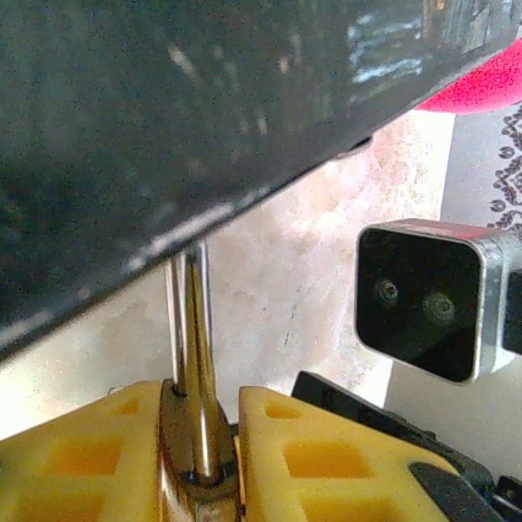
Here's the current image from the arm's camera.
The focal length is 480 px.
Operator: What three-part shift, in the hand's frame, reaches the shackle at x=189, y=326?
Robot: It needs 0.1 inches left, 0.7 inches up and 0.1 inches forward.
